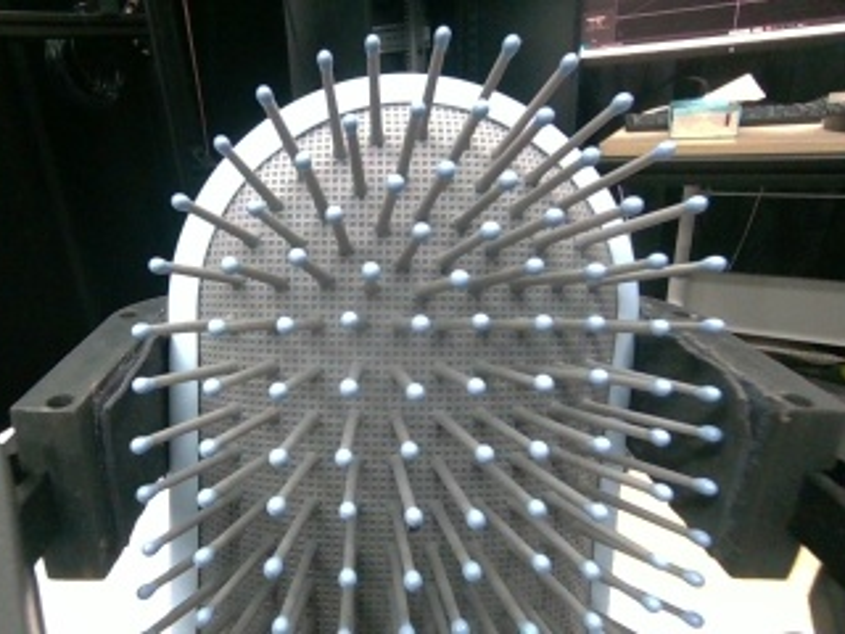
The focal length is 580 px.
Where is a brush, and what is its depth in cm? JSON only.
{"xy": [400, 328], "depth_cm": 8.9}
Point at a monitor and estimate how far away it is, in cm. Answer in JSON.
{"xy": [632, 30], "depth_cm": 123.0}
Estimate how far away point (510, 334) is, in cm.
8.8
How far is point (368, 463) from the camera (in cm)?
8.9
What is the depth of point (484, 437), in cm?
8.8
